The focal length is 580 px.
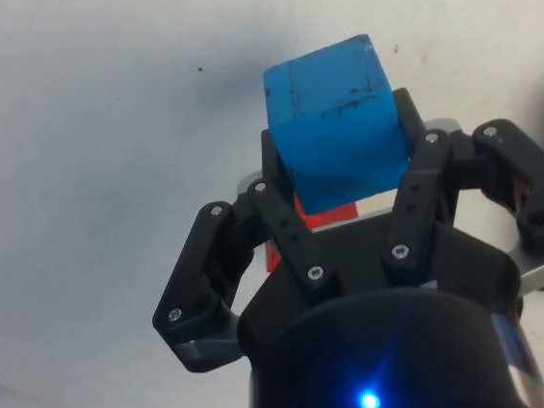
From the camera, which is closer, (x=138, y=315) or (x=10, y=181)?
(x=10, y=181)

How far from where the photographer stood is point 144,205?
1.316ft

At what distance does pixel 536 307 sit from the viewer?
468 millimetres

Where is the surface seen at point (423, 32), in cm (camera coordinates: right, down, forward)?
(8.6, -9.8, 33.8)

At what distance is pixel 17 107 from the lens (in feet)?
1.171

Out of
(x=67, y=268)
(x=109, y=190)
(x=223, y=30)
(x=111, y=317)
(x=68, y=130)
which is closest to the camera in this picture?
(x=223, y=30)

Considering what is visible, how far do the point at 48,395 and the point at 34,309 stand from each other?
0.107 metres

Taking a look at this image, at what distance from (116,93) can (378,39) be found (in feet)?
0.519

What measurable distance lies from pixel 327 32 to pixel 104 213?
193 millimetres

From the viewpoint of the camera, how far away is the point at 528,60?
1.150 ft

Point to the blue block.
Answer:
(336,120)

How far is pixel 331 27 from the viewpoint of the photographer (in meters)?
0.335

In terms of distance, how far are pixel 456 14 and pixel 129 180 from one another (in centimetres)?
22.5

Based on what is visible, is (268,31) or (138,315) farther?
(138,315)

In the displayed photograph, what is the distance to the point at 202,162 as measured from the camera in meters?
0.383

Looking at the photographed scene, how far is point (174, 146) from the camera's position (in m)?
0.375

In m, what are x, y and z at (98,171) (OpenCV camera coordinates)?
(-0.114, -0.021, 0.385)

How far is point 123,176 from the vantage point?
38.8 centimetres
